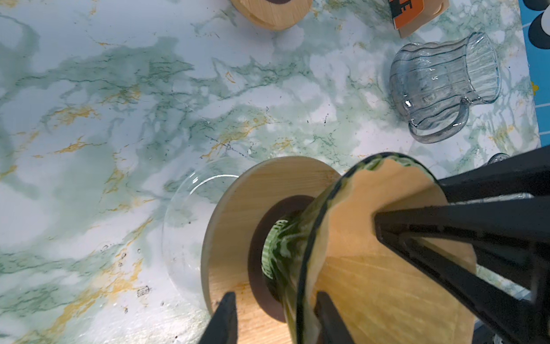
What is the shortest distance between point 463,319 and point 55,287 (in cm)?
24.3

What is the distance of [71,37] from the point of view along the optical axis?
8.33 inches

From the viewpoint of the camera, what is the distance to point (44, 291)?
0.207 meters

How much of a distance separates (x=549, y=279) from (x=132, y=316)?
0.808 ft

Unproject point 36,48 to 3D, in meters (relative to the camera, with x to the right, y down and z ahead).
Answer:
(-0.170, -0.083, 0.201)

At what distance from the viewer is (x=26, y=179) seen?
0.201 metres

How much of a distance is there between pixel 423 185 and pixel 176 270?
0.654 feet

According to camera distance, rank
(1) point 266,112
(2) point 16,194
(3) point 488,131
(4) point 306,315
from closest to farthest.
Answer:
(4) point 306,315 → (2) point 16,194 → (1) point 266,112 → (3) point 488,131

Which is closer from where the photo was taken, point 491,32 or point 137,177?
point 137,177

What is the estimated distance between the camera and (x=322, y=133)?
1.071 feet

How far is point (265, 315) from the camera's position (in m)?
0.151

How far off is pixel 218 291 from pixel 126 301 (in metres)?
0.131

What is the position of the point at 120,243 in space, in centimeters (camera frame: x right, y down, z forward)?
(-11.6, 4.9, 23.0)

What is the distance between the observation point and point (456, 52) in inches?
12.35

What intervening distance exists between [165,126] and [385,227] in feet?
0.609

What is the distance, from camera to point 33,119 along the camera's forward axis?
20.2 cm

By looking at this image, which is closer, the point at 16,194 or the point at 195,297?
the point at 16,194

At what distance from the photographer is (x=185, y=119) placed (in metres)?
0.253

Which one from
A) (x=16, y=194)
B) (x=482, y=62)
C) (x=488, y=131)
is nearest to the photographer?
(x=16, y=194)

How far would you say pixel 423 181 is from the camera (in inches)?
4.97

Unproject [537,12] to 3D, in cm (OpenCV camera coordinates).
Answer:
(57.1, -32.5, 61.1)

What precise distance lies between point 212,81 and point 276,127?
0.077m

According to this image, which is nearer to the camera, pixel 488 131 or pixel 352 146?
pixel 352 146
